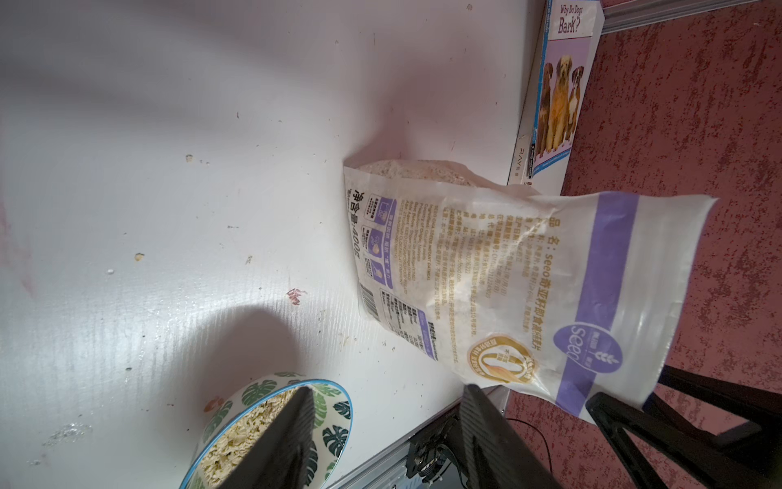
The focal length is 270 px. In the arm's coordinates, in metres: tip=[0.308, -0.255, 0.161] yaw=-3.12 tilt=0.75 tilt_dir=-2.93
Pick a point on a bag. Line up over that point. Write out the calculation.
Bag: at (536, 289)
Where the gripper would land: (250, 263)
Error right in the image ~ 0.098 m
Error up in the image ~ 0.009 m, ignoring height (the point only appears below the landing spot because of the viewpoint)
Image right, in the arm's axes = (cos(yaw), sin(yaw)) = (cos(-3.12), sin(-3.12)) = (-1.000, -0.022)
Image up, in the arm's axes = (-sin(yaw), cos(yaw)) = (0.022, -1.000)
Move = error right * image right + error up * image up = 0.098 * (-1.000, -0.022) + 0.009 * (0.022, -1.000) = (-0.098, -0.011) m
Target = tip + move = (0.308, -0.255) + (-0.098, -0.011) = (0.210, -0.266) m
Length of the move = sqrt((-0.098)**2 + (-0.011)**2) = 0.099 m
Lined up to begin with (within 0.02 m)? 0.099 >= 0.02, so no
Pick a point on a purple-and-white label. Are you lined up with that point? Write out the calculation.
Purple-and-white label: at (587, 343)
Where the gripper would land: (250, 263)
Error right in the image ~ 0.108 m
Error up in the image ~ -0.014 m
Image right, in the arm's axes = (cos(yaw), sin(yaw)) = (cos(-3.12), sin(-3.12)) = (-1.000, -0.022)
Image up, in the arm's axes = (-sin(yaw), cos(yaw)) = (0.022, -1.000)
Move = error right * image right + error up * image up = 0.108 * (-1.000, -0.022) + (-0.014) * (0.022, -1.000) = (-0.108, 0.012) m
Target = tip + move = (0.308, -0.255) + (-0.108, 0.012) = (0.200, -0.243) m
Length of the move = sqrt((-0.108)**2 + 0.012**2) = 0.109 m
Lined up (within 0.02 m)? 0.109 >= 0.02, so no
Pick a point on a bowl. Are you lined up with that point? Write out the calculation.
Bowl: at (332, 425)
Where the gripper would land: (250, 263)
Error right in the image ~ 0.033 m
Error up in the image ~ -0.139 m
Image right, in the arm's axes = (cos(yaw), sin(yaw)) = (cos(-3.12), sin(-3.12)) = (-1.000, -0.022)
Image up, in the arm's axes = (-sin(yaw), cos(yaw)) = (0.022, -1.000)
Move = error right * image right + error up * image up = 0.033 * (-1.000, -0.022) + (-0.139) * (0.022, -1.000) = (-0.036, 0.138) m
Target = tip + move = (0.308, -0.255) + (-0.036, 0.138) = (0.272, -0.117) m
Length of the move = sqrt((-0.036)**2 + 0.138**2) = 0.143 m
Lined up (within 0.02 m)? 0.143 >= 0.02, so no
